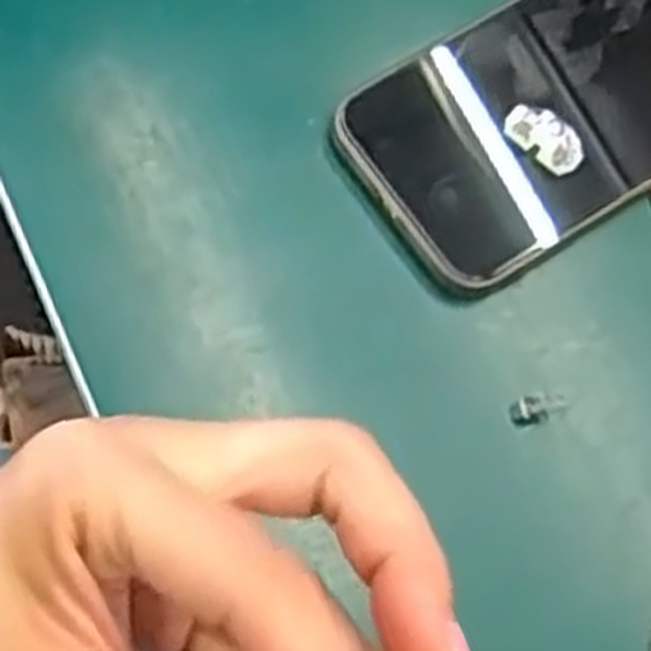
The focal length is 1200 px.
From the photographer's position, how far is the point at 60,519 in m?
0.202

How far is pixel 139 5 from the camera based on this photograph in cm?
40.8

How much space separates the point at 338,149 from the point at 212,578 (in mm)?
227

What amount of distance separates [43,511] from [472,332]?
20.9cm

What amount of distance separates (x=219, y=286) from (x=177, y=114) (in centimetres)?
6.3

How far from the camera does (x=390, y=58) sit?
0.409 m

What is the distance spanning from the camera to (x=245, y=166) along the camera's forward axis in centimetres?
39.3

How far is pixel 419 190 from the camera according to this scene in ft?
1.283

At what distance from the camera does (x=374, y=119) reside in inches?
15.52

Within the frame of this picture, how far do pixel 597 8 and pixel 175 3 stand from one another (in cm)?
14.4

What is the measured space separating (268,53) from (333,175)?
0.159 ft

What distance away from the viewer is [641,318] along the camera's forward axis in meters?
0.396

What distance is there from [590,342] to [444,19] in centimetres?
12.1

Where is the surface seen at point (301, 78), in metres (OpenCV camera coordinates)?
(-0.008, -0.083, 0.404)

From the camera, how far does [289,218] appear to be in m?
0.392

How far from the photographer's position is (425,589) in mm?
207

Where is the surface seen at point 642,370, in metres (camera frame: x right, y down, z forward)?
(0.099, 0.014, 0.391)

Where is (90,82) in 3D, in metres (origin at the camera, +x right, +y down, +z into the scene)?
(-0.079, -0.082, 0.398)
